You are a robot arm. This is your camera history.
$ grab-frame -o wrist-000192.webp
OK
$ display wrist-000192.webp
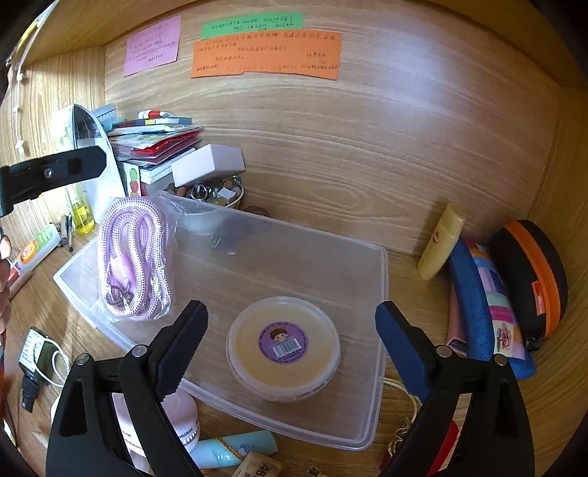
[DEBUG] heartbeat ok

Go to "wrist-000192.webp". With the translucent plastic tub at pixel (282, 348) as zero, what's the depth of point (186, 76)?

5 in

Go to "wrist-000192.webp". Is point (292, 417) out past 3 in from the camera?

Yes

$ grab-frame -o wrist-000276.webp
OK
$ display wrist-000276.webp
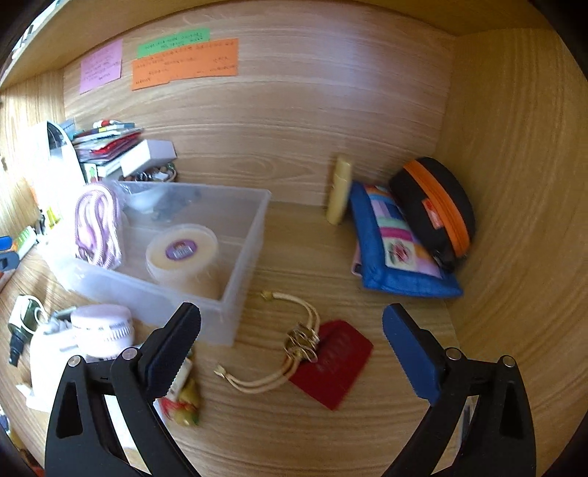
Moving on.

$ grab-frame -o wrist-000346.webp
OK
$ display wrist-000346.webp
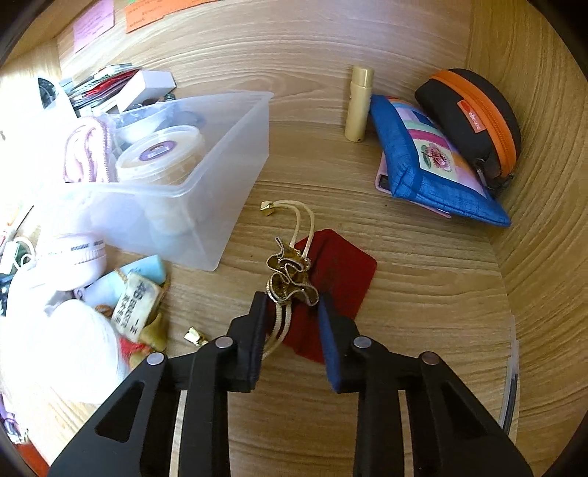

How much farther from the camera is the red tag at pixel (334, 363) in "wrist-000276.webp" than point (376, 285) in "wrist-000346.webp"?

1 in

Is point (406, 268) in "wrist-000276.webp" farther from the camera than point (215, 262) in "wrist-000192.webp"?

No

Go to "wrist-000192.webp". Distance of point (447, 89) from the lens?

7 in

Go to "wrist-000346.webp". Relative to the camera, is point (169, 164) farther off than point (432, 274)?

No

